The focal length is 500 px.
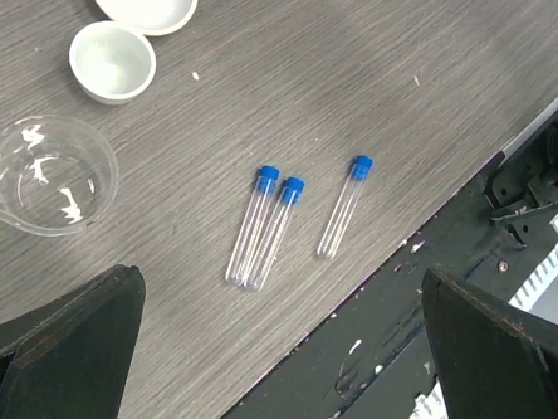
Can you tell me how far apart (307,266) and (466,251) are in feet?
0.494

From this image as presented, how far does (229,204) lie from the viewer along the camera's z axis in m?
0.334

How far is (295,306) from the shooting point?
34.6cm

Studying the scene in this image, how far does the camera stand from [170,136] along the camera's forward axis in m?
0.323

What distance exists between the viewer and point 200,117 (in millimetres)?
332

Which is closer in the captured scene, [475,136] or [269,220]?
[269,220]

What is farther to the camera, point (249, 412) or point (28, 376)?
point (249, 412)

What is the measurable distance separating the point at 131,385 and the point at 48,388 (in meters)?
0.226

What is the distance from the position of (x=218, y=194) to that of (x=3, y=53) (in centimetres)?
15.0

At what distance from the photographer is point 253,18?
1.161 feet

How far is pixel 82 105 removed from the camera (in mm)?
303

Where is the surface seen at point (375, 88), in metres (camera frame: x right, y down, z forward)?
(0.076, -0.095, 0.390)

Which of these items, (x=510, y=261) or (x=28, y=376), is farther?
(x=510, y=261)

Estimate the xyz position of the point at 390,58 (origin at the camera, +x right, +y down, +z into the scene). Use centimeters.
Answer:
(9.0, -12.2, 39.9)

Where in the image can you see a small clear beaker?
[48, 175]

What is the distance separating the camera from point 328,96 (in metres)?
0.372

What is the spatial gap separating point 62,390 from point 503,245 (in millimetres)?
407

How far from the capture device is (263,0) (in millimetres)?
358
